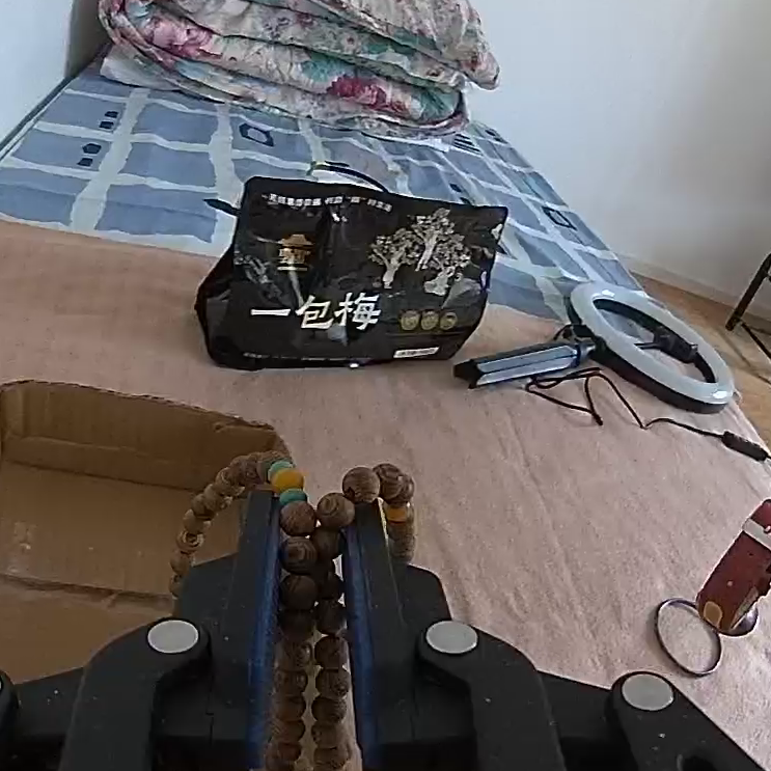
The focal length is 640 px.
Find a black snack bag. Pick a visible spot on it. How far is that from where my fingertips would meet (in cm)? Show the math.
Where the fingertips would meet: pixel (306, 516), depth ≈ 13.1 cm
Black snack bag: pixel (331, 274), depth ≈ 47.7 cm
Forward = object depth - fingertip depth = 47.7 - 13.1 = 34.6 cm
Right of the fingertips ≈ 1.8 cm
Down from the fingertips ≈ -9.1 cm
Distance = √(forward² + right² + down²) = √(34.6² + 1.8² + (-9.1)²) = 35.8 cm
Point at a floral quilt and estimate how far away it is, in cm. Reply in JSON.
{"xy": [313, 30], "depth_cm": 104.3}
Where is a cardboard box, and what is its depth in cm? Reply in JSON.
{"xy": [59, 494], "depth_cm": 33.6}
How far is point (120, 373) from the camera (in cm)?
44.5
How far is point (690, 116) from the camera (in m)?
1.66
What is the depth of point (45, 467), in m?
0.35
